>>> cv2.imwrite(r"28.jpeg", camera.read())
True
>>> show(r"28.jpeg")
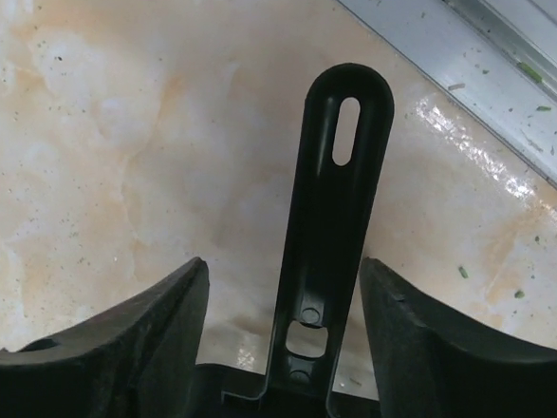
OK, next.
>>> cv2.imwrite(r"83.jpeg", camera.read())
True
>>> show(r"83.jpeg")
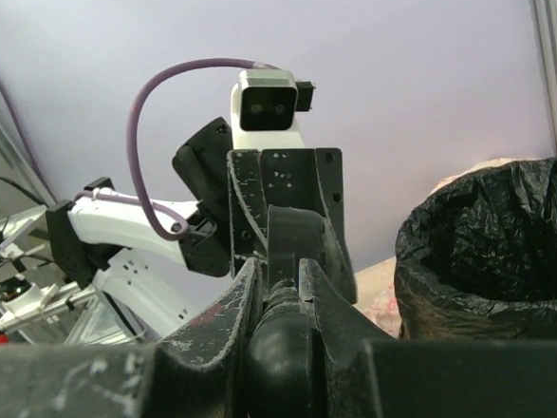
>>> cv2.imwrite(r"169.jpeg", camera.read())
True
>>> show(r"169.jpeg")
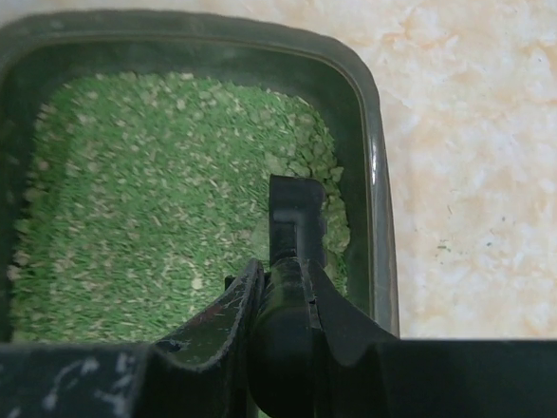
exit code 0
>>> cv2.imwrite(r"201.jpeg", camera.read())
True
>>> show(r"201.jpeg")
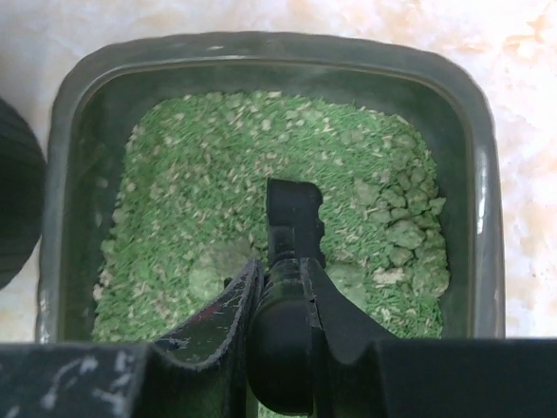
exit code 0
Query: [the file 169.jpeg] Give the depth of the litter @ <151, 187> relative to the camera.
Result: Around 11.7in.
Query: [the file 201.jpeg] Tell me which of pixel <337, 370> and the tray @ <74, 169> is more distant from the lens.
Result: The tray @ <74, 169>.
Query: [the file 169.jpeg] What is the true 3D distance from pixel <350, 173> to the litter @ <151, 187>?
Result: Around 5.8in.
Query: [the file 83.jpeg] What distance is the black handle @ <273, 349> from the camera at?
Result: Around 3.2in.
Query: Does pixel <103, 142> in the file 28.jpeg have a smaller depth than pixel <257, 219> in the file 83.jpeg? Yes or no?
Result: Yes.
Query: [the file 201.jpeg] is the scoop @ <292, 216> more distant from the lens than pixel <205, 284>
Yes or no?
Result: No.
